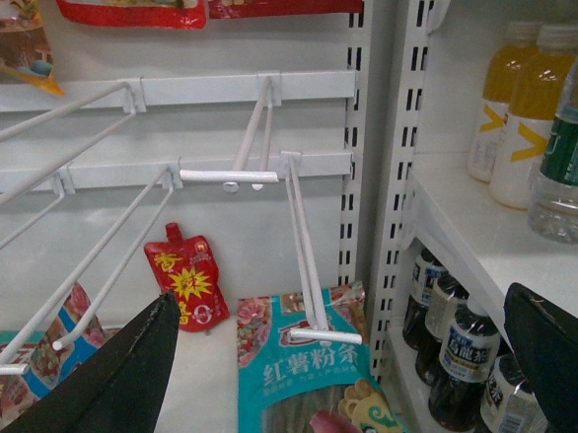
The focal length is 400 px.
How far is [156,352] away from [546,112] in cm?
42.2

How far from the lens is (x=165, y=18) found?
397mm

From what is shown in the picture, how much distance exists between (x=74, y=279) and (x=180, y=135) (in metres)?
0.254

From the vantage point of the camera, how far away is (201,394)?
52.3 cm

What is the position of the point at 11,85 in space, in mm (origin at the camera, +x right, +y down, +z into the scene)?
(-296, -140, 433)

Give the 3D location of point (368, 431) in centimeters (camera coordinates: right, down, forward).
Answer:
(8.6, 23.5, 42.2)

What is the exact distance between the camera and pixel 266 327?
0.587m

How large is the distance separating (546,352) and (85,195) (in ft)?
1.820

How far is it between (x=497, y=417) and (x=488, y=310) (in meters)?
0.144

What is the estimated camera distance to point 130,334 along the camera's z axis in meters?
0.081

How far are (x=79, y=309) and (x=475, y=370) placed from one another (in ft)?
1.405

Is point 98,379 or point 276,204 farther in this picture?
point 276,204

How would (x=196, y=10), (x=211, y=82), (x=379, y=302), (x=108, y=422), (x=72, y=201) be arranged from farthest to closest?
(x=379, y=302) > (x=72, y=201) > (x=211, y=82) > (x=196, y=10) > (x=108, y=422)

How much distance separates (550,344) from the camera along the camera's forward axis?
8.1 cm

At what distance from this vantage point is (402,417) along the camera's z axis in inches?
22.96

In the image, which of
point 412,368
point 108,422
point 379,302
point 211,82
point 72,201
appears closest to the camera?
point 108,422

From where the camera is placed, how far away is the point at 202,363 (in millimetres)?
565

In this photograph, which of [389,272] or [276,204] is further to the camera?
[389,272]

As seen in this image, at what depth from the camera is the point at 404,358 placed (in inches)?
24.83

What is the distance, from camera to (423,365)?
1.895 ft

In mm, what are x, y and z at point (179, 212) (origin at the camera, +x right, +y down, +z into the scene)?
(-151, -5, 551)

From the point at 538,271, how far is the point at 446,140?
0.243 m

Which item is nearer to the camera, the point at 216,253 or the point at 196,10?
the point at 196,10
